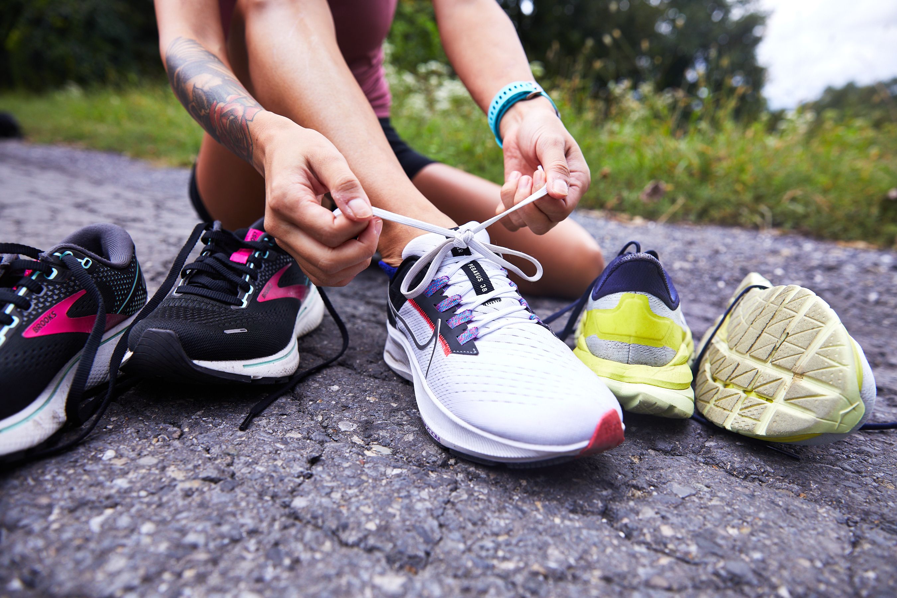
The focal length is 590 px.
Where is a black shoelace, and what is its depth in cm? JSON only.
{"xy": [240, 282], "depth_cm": 40.9}
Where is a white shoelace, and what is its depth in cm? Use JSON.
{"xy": [477, 252], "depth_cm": 40.6}
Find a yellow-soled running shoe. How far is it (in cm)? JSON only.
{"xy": [783, 368], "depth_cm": 35.3}
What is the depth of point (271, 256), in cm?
44.1
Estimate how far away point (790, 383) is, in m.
0.35
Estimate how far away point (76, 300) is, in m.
0.35
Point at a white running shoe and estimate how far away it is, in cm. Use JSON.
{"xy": [488, 356], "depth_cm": 35.6}
